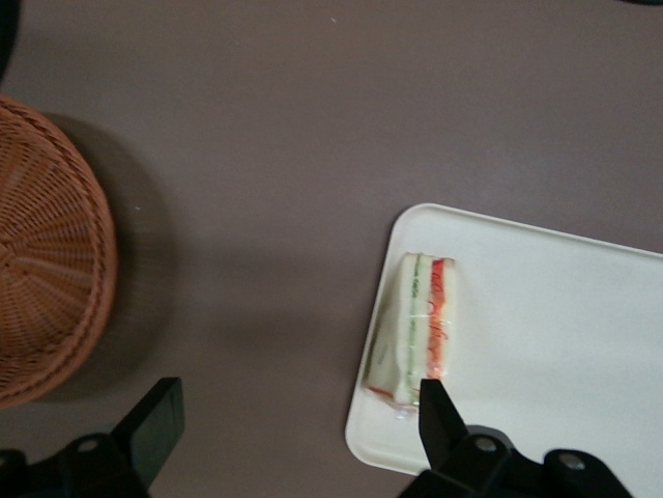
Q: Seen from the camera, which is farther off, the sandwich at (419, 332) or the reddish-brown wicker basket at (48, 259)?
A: reddish-brown wicker basket
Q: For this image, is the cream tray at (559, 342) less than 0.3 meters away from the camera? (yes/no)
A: no
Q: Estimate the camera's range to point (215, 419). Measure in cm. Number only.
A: 41.6
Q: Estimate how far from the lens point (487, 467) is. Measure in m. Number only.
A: 0.094
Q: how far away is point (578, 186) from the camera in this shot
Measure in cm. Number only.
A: 37.8
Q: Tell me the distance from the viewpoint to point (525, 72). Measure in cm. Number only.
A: 37.4
